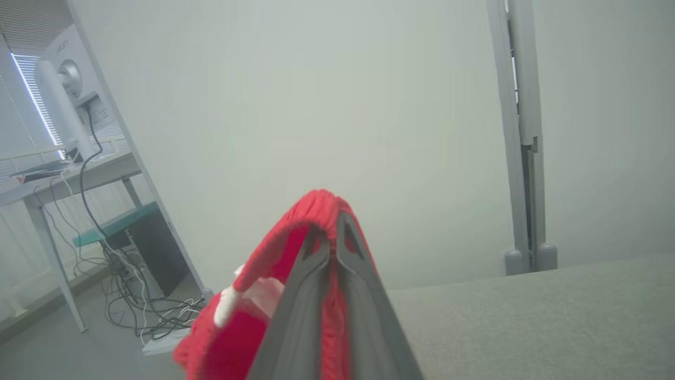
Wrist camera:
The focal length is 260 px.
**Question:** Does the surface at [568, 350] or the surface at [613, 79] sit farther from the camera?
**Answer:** The surface at [613, 79]

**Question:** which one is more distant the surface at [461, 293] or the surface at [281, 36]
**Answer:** The surface at [281, 36]

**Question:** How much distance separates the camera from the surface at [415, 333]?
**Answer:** 328 mm

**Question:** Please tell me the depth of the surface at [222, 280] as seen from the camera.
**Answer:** 870 mm

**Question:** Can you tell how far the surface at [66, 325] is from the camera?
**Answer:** 1505 mm

